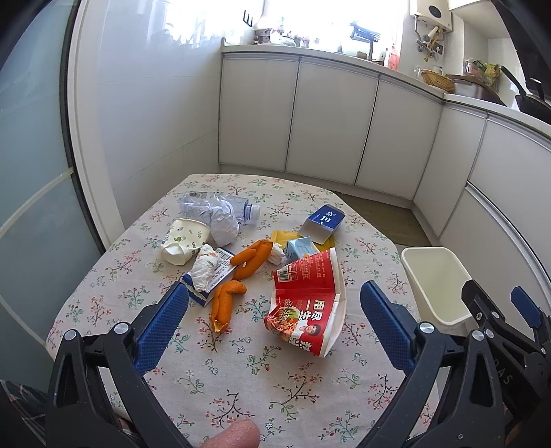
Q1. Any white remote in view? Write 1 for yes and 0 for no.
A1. 0

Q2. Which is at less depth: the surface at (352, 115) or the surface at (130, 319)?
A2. The surface at (130, 319).

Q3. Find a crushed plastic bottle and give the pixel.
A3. (220, 207)

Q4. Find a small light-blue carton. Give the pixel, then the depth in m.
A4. (301, 250), 0.360 m

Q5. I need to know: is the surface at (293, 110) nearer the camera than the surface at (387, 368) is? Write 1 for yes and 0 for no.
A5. 0

